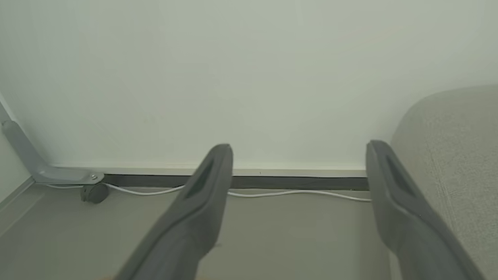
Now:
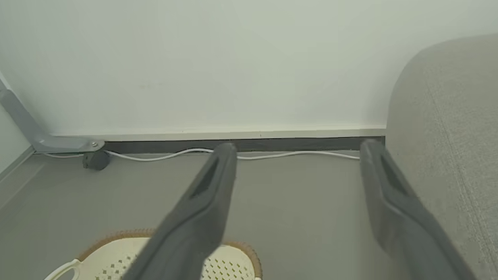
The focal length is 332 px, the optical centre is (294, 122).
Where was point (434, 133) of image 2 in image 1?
[432, 194]
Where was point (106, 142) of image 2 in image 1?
[106, 174]
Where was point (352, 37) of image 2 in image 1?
[353, 81]
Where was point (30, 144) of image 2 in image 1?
[30, 175]
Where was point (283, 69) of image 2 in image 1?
[284, 109]
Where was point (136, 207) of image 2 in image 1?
[131, 244]
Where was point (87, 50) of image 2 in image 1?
[92, 85]
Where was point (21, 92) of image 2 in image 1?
[25, 122]
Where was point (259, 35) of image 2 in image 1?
[261, 76]
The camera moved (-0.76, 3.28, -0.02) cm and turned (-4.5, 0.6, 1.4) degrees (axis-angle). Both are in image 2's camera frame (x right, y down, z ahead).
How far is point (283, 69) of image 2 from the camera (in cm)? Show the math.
In image 1: (284, 109)
Lens distortion: small
With the camera's turn undone = (284, 109) rotated by (4.5, -0.6, -1.4) degrees = (280, 83)
Shift in y = 83 - 69 = 14 px
Pixels from centre = 83 - 122 = -39 px
Depth = (focal length * move down - pixels from centre * move ahead) / shift = (332 * 3.28 - (-39) * (-0.02)) / 14 = (1088.96 - 0.78) / 14 = 1088.18 / 14 = 77.7 cm
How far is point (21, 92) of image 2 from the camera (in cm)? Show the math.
In image 1: (25, 122)
Lens distortion: too large to triangulate
Depth ~ 90.3 cm
